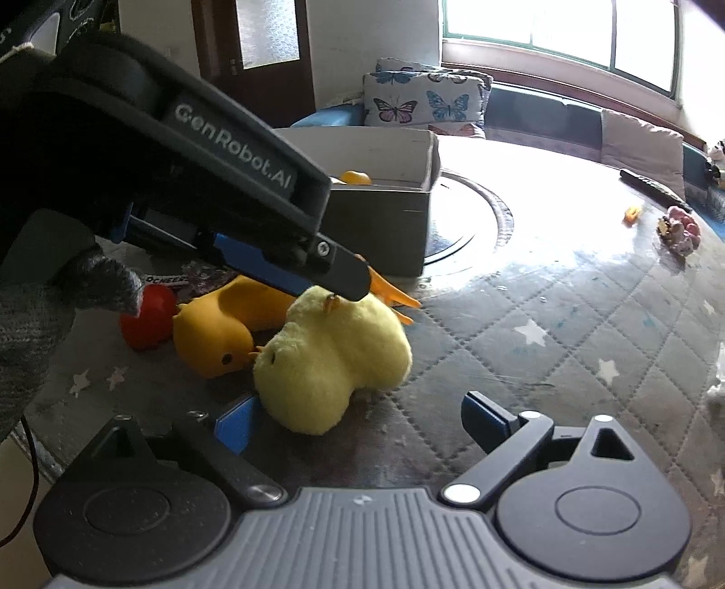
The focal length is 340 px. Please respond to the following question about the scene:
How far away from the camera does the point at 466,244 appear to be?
0.921ft

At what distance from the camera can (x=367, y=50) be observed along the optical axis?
1.516m

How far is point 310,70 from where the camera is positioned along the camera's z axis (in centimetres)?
166.0

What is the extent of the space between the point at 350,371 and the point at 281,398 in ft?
0.111

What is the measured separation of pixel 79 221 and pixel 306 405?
0.111 m

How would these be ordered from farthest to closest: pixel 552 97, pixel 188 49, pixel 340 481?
pixel 188 49 → pixel 552 97 → pixel 340 481

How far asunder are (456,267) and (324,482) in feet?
0.609

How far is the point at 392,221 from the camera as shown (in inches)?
8.71

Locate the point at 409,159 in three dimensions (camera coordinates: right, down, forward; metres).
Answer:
(0.056, -0.178, 0.358)

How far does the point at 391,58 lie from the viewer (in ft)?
4.997

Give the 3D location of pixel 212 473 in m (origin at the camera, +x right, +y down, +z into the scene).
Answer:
(-0.033, 0.035, 0.063)

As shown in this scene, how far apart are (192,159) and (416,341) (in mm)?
168

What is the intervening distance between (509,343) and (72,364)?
329mm

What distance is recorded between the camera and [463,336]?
8.00 inches

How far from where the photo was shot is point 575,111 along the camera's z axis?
132.2cm

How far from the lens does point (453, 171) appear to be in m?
0.411

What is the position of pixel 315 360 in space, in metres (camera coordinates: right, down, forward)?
(-0.019, 0.020, 0.140)

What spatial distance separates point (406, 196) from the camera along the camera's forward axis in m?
0.207

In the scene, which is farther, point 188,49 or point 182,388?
point 188,49

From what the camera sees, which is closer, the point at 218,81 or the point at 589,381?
the point at 589,381

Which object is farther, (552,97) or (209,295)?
(552,97)

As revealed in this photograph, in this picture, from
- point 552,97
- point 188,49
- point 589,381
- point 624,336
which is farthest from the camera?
point 188,49

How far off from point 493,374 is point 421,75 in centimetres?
165.5
